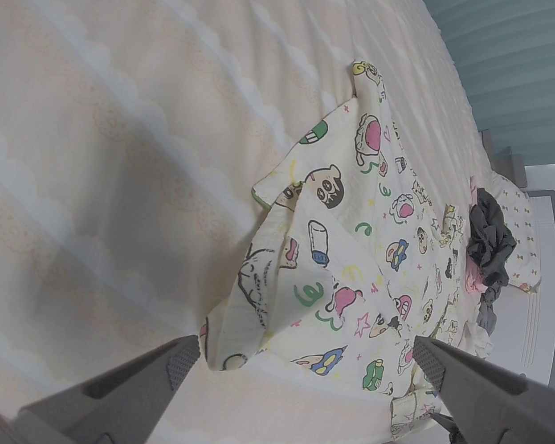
Is the distance from the camera to the surface at 451,277 smaller than the distance from the camera to the surface at 367,429? Answer: No.
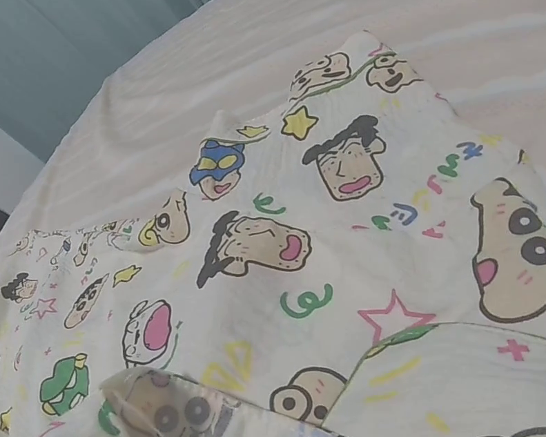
Is the distance from the camera to the surface at 43,39 smaller than the distance from the camera to the surface at 435,382? Answer: No.
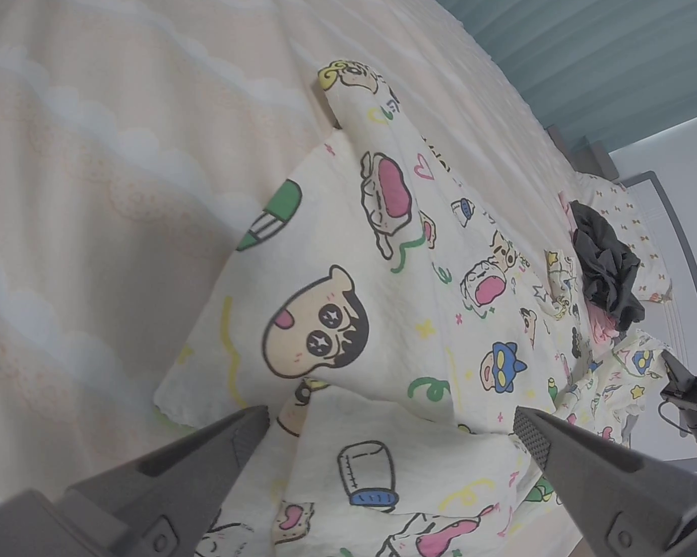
Is the distance from the camera to the surface at 512,101 smaller than the distance from the camera to the surface at 363,268? Answer: No.
